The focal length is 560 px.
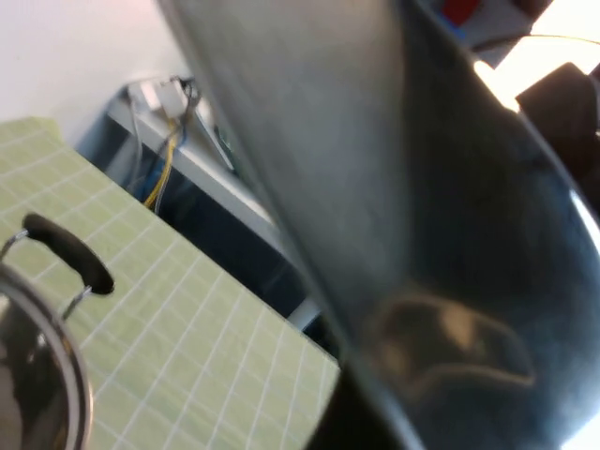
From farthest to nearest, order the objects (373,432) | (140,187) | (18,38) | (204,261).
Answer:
(140,187) → (204,261) → (18,38) → (373,432)

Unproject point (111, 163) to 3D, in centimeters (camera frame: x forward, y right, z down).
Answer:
(100.1, -32.6, -12.1)

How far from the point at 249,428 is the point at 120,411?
15.7 centimetres

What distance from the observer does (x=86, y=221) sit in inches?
29.41

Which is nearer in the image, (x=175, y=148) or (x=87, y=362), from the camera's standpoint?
(x=87, y=362)

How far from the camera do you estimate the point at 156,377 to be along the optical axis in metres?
0.618

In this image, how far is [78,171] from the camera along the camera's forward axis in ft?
2.710

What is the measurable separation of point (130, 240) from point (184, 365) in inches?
8.27

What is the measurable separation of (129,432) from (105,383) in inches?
2.24

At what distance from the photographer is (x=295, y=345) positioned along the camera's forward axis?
32.89 inches

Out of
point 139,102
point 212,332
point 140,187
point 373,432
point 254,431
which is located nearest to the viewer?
point 373,432

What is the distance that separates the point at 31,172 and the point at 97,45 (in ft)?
0.623

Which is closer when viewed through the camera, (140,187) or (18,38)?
(18,38)

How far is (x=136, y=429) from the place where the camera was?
0.551 meters

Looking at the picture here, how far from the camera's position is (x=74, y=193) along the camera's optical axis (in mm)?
778

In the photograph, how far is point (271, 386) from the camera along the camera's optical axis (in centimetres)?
72.9

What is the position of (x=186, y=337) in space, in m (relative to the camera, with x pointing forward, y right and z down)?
(0.696, -0.135, 0.130)

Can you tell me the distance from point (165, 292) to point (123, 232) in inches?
4.41

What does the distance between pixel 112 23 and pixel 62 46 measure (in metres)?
0.089

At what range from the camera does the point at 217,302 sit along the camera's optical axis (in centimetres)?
79.6

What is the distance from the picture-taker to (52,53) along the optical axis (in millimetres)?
625

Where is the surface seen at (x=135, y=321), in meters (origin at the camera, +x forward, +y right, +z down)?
(0.664, -0.187, 0.104)

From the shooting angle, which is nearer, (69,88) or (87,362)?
(87,362)
